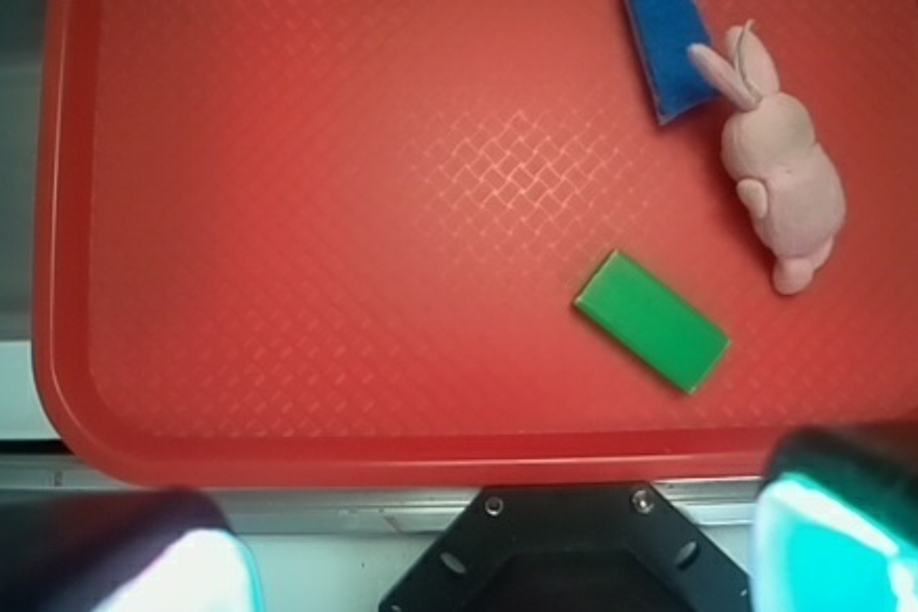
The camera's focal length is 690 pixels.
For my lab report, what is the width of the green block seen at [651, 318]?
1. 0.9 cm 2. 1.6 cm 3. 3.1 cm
3
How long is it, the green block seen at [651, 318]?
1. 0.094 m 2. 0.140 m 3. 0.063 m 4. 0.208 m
3
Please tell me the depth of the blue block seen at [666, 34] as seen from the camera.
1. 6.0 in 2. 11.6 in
2
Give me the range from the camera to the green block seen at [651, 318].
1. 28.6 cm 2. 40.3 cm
1
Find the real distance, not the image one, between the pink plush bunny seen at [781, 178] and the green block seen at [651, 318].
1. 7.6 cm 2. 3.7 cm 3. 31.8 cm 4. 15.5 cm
1
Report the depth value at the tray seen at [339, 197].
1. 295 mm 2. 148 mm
1
